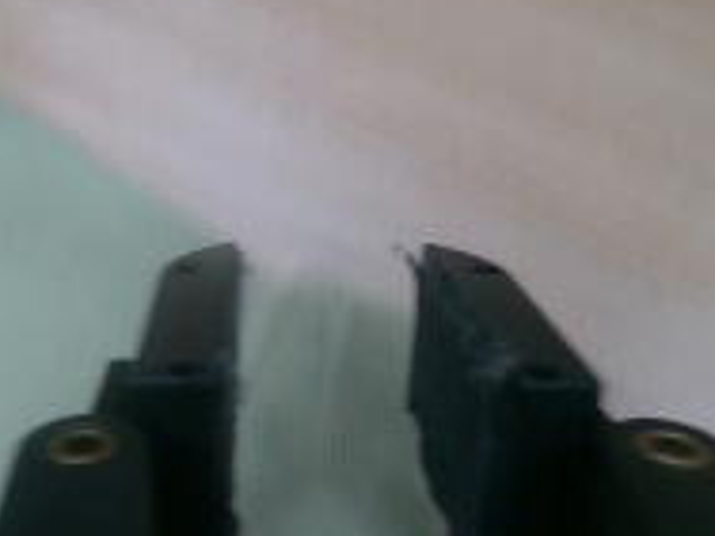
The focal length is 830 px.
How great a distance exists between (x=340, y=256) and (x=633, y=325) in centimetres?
5.4

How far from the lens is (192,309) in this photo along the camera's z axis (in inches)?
3.29

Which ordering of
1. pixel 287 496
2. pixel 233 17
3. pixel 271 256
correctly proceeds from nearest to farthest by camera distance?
1. pixel 287 496
2. pixel 271 256
3. pixel 233 17

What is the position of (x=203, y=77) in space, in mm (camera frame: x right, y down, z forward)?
(-33, -41, 175)

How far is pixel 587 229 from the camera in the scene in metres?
0.163

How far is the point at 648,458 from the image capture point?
0.231ft

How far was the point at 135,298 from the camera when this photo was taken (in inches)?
5.99

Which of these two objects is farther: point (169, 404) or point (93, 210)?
point (93, 210)

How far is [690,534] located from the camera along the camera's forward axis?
0.201ft

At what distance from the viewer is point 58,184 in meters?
0.163

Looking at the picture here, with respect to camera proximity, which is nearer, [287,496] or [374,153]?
[287,496]

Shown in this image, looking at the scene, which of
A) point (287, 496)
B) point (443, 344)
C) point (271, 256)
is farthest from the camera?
point (271, 256)

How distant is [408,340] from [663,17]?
9.4 centimetres

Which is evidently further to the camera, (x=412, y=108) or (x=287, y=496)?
(x=412, y=108)

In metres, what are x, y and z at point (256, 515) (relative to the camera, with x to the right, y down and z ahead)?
(-0.015, 0.036, 0.119)

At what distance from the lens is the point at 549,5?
0.185 m

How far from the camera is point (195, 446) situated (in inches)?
2.81

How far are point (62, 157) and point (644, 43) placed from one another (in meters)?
0.123

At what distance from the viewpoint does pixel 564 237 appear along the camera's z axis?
162 mm

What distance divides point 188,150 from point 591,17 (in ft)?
0.296

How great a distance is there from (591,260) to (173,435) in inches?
4.25

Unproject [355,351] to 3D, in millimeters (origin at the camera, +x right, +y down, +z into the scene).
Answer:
(-1, 14, 141)

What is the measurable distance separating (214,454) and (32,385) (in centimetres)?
8.5
